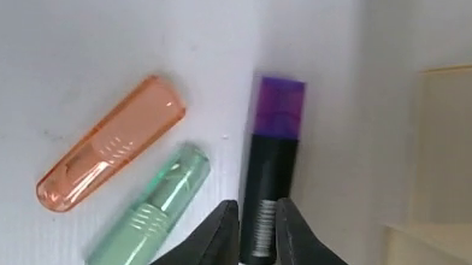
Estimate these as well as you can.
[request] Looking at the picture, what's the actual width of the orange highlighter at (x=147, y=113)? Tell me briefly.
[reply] Side to side, the width of the orange highlighter at (x=147, y=113) is about 2 cm.
